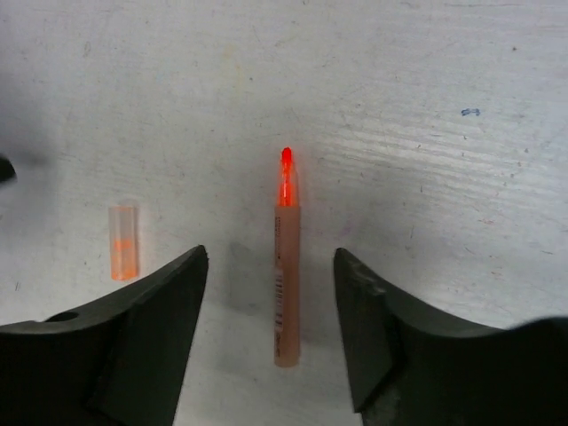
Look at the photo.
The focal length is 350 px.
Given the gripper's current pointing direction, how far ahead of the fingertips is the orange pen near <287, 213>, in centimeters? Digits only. 2.1
